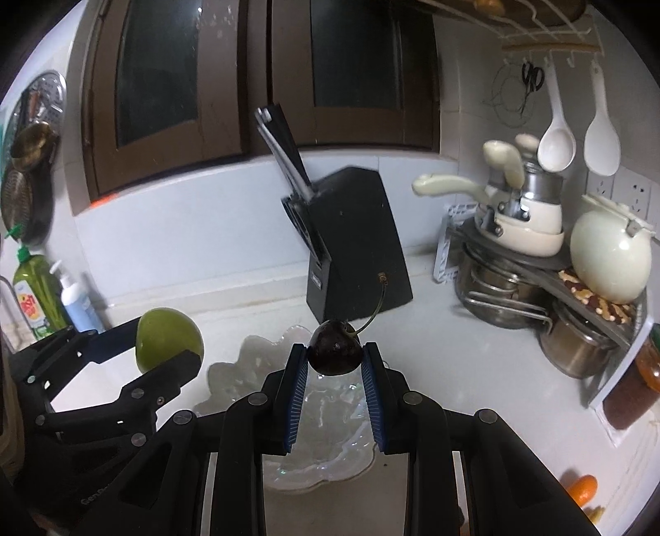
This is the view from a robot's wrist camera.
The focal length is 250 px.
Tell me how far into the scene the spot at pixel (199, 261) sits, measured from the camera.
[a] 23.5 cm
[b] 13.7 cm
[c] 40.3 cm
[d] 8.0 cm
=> c
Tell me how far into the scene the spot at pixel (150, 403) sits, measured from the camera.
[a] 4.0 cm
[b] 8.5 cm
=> b
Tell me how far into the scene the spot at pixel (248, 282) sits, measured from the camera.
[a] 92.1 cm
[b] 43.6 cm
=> b
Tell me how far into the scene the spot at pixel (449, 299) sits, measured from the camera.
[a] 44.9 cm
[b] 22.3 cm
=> a
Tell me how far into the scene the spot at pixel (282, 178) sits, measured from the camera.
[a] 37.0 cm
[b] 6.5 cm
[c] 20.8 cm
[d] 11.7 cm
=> a
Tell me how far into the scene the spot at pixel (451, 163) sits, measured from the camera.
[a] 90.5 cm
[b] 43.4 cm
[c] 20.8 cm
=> b
